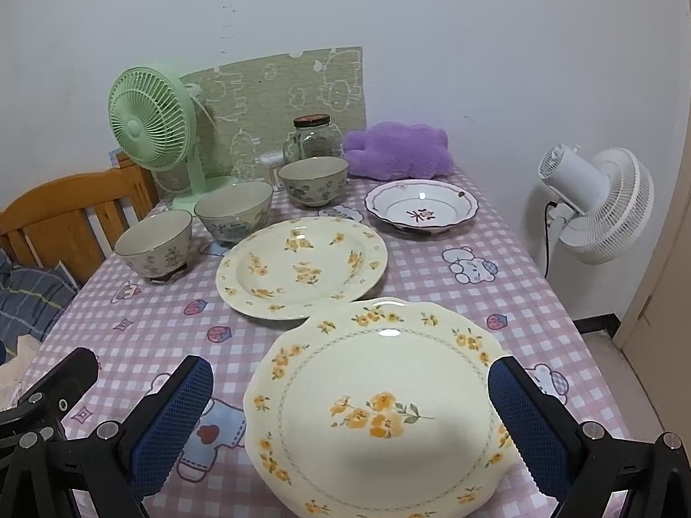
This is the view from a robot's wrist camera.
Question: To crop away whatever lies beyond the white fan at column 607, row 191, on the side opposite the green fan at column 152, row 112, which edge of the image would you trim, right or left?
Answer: right

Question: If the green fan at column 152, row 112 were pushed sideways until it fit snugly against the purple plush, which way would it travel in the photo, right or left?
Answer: right

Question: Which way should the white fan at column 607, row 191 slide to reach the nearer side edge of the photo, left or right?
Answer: right

